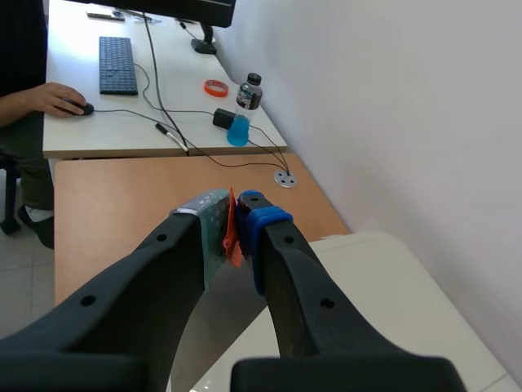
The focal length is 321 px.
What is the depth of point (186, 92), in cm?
111.7
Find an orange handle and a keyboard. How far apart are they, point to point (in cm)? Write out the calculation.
Orange handle: pixel (232, 230), depth ≈ 12.5 cm
Keyboard: pixel (119, 65), depth ≈ 108.8 cm
Offset in the image plane ≈ 67.0 cm
Depth offset = 108.8 - 12.5 = 96.3 cm
Straight-line distance = sqrt(offset in the image plane^2 + depth offset^2) = sqrt(67.0^2 + 96.3^2) = 117.3 cm
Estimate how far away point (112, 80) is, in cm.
101.3
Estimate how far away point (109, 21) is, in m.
1.33
